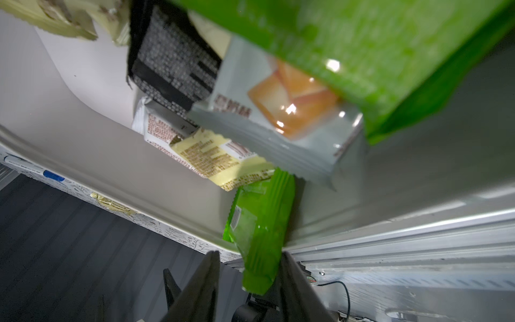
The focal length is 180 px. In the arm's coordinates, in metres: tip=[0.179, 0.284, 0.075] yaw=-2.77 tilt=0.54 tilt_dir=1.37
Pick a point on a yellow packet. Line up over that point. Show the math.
Yellow packet: pixel (233, 167)
Where the gripper would land: (278, 158)
Offset right in the image ~ -0.022 m
Offset up in the image ~ 0.023 m (as if seen from straight overhead; perspective puts the point's pixel below the landing spot)
Image right, in the arm's axes = (cos(yaw), sin(yaw)) = (cos(-2.77), sin(-2.77)) = (-0.932, -0.363)
Image up, in the arm's axes = (-sin(yaw), cos(yaw)) = (0.363, -0.932)
Move = offset right * image right + offset up * image up = -0.022 * (-0.932, -0.363) + 0.023 * (0.363, -0.932) = (0.029, -0.013) m
New position = tip + move = (0.179, 0.284) + (0.029, -0.013) = (0.208, 0.271) m
Distance to move = sqrt(0.029**2 + (-0.013)**2) = 0.032 m
Lined up before the move (within 0.02 m)? 0.032 >= 0.02, so no
